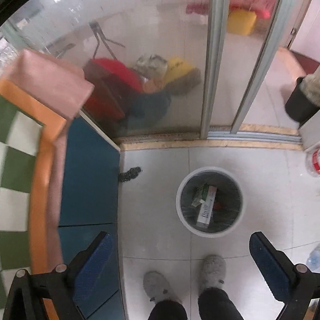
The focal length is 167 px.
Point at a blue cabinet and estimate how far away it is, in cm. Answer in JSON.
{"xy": [89, 173], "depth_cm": 51.3}
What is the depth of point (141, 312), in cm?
71.8
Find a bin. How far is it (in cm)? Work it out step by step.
Location: (182, 187)
Opposite edges: (209, 167), (209, 237)
Size in the image = 237 - 167 = 70 px
Actual size ≈ 24.8 cm
Distance from the camera = focal length · actual size / size in the image = 167 · 24.8 / 70 = 59.2 cm
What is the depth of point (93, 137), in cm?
52.9
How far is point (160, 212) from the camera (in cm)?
83.3
